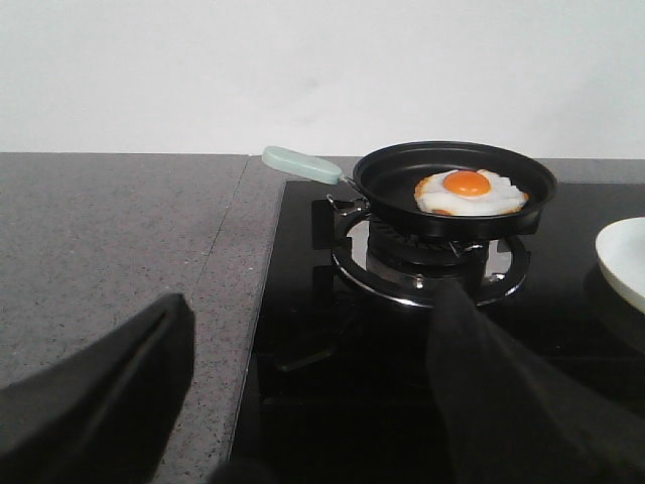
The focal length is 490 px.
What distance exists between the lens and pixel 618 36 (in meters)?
0.638

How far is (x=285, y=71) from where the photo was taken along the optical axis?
66.5 cm

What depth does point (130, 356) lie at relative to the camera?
0.280ft

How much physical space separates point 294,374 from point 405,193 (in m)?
0.206

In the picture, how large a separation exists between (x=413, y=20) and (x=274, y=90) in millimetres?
202

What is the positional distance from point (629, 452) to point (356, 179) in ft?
1.176

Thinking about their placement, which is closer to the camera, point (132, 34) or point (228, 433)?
point (228, 433)

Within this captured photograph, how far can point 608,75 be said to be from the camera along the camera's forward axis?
66.2 centimetres

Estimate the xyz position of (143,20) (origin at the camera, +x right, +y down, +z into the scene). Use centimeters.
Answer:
(-22.9, -25.3, 63.5)

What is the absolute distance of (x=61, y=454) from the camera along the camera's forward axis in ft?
0.217

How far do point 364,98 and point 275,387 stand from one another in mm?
459

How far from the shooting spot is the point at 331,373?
0.338 meters

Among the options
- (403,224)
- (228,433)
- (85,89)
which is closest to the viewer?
(228,433)

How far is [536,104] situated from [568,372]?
1.472 ft

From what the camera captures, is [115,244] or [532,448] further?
[115,244]

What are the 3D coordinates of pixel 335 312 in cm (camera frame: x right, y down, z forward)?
(0.9, 7.4, 39.8)

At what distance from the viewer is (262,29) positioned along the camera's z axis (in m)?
0.639

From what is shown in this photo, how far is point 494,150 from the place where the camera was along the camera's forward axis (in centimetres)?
48.1

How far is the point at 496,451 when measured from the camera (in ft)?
0.280

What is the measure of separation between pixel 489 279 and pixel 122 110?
0.541 m

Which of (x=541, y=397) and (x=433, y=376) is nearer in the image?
(x=541, y=397)

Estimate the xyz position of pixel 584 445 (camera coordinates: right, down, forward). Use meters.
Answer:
(0.035, 0.030, 0.067)

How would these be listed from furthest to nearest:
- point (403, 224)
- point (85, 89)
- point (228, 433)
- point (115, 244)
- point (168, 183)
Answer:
1. point (85, 89)
2. point (168, 183)
3. point (115, 244)
4. point (403, 224)
5. point (228, 433)
